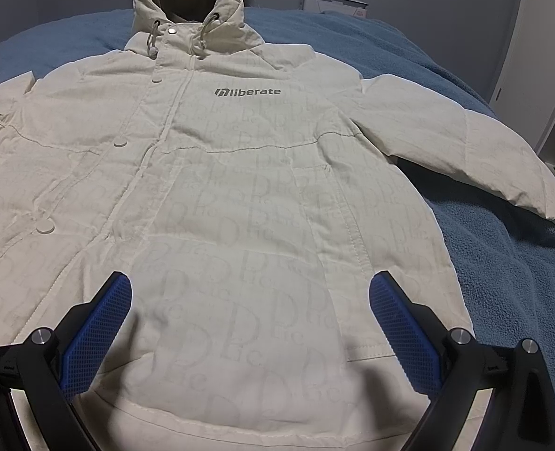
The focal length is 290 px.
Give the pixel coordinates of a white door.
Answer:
[545, 20]

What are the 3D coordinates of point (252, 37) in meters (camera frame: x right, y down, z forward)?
(-0.033, -0.284, 0.373)

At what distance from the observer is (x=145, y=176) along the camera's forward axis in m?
0.212

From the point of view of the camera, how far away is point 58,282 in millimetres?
132

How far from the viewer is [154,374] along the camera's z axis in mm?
106

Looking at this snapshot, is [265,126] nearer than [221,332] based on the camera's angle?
No

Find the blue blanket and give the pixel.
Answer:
[526,264]

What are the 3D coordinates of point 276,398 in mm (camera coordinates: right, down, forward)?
(1, 73, 106)

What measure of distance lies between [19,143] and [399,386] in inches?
15.69

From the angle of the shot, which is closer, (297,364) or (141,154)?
(297,364)

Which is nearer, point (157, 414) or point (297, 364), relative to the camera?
point (157, 414)

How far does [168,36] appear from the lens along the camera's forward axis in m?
0.359

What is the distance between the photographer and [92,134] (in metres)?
0.240

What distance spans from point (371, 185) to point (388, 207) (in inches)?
0.94

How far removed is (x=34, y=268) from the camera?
5.28 inches

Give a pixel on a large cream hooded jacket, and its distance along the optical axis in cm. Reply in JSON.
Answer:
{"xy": [234, 189], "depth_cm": 20.4}

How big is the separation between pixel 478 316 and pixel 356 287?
0.319ft

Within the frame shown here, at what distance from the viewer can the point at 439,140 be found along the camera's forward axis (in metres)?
0.254

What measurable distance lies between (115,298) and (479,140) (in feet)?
1.160

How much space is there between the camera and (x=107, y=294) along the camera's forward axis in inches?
3.39
